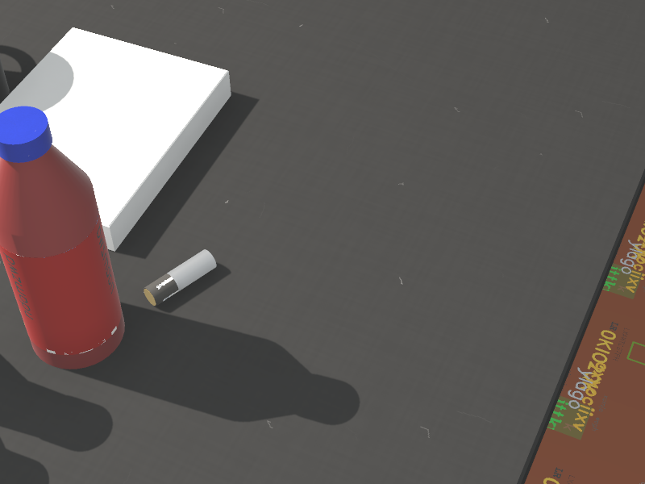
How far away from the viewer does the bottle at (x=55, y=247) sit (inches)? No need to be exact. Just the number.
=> 24
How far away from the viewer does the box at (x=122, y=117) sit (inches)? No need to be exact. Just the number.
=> 32
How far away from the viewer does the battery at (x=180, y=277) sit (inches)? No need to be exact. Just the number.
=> 29
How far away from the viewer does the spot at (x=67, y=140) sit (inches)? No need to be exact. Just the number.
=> 31
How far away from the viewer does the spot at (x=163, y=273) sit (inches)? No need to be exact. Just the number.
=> 29
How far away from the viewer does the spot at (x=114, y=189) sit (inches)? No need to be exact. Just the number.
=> 30
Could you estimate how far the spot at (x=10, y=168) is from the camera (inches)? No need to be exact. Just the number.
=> 23
